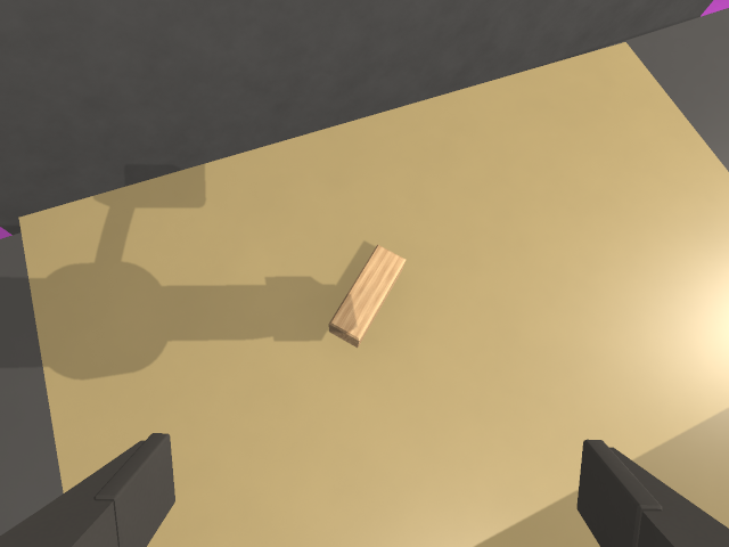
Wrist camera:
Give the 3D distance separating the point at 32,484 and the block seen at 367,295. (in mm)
238 millimetres

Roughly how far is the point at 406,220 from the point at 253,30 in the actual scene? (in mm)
499 millimetres

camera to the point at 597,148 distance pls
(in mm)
400 millimetres

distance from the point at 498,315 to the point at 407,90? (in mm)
749 millimetres

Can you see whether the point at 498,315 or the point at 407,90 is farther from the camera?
the point at 407,90

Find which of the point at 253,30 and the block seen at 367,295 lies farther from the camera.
the point at 253,30

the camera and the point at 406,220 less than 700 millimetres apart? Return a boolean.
true

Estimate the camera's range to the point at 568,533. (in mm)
287 millimetres

